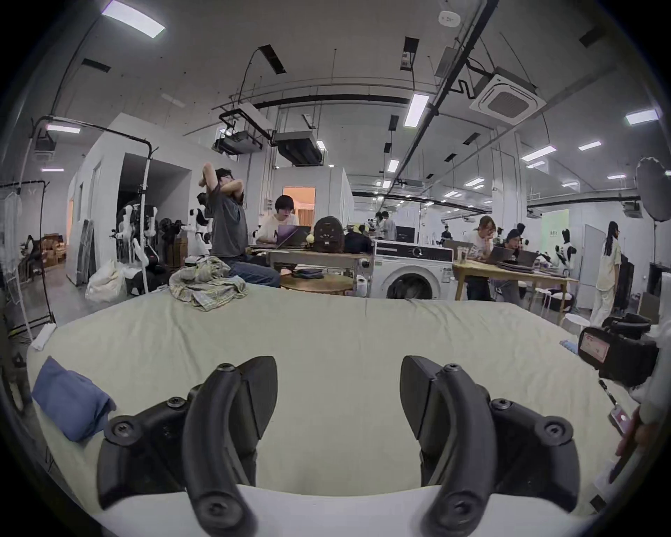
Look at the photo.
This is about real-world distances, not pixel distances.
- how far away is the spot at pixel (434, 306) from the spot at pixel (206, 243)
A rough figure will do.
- I'd say 377 cm.
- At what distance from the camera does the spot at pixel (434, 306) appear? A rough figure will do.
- It's about 87 cm away.
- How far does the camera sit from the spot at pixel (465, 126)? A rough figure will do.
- Maybe 468 cm.
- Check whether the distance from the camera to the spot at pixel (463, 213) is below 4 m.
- nope
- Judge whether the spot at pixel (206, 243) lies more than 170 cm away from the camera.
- yep
